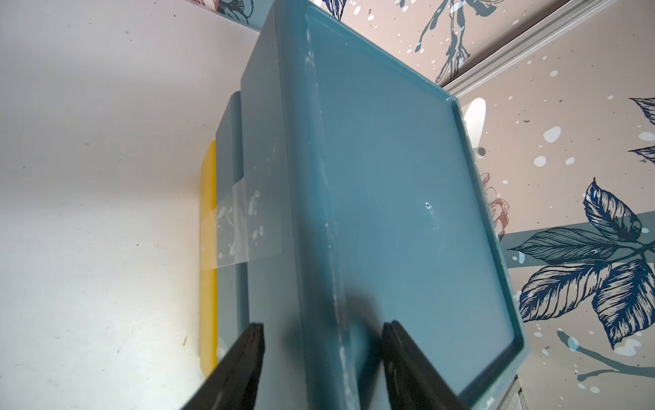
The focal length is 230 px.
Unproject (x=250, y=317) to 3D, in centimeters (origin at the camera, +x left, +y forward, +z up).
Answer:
(3.8, 12.1, -5.7)

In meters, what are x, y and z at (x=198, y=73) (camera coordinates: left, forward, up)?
(0.174, 0.319, 0.165)

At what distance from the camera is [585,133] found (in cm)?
51.7

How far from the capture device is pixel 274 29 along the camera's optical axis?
0.120m

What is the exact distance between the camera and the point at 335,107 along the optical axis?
0.119m

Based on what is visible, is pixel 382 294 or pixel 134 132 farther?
pixel 134 132

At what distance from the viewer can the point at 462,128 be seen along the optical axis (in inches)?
8.30

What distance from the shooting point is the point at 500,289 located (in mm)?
178

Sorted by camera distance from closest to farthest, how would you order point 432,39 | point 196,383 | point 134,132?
point 196,383, point 134,132, point 432,39

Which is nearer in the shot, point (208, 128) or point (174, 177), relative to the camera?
point (174, 177)

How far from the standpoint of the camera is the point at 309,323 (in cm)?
7.8

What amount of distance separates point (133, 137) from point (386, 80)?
272mm

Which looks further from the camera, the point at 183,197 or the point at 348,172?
the point at 183,197

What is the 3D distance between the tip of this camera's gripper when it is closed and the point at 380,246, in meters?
0.044

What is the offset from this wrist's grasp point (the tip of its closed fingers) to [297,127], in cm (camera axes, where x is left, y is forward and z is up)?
(1.1, 0.4, 8.0)

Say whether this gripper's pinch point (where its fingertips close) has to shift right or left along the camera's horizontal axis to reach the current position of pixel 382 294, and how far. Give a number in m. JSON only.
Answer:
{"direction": "right", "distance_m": 0.026}

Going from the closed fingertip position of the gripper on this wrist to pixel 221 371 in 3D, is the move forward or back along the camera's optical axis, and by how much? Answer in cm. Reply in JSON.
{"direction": "back", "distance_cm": 2.8}

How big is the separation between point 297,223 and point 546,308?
796 mm

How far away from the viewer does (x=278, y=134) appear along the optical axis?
10.9 centimetres

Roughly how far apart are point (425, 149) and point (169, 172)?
271 mm

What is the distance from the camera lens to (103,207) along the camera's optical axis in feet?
0.738

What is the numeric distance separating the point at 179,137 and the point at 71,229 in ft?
0.439

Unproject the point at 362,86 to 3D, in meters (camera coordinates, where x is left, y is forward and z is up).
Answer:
(-0.023, 0.137, 0.064)

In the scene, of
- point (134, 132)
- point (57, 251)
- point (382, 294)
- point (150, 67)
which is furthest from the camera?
point (150, 67)

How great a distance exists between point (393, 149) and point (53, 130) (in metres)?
0.312

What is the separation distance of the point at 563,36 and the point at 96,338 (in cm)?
96.0

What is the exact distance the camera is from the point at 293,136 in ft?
0.325
